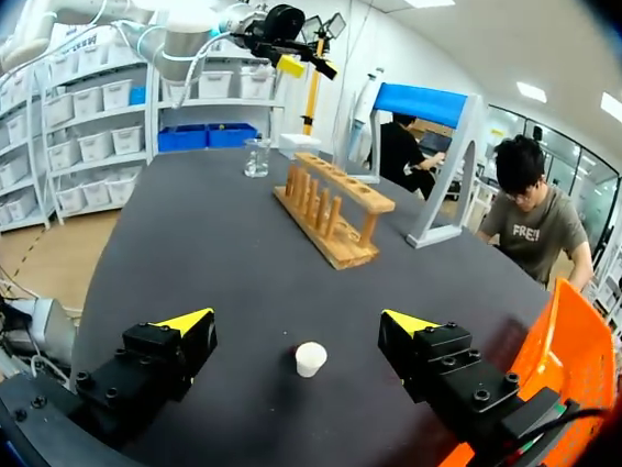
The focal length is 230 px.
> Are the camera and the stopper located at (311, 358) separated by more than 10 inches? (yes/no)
no
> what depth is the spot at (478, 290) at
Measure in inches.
10.6 inches
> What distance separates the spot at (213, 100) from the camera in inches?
59.9 inches
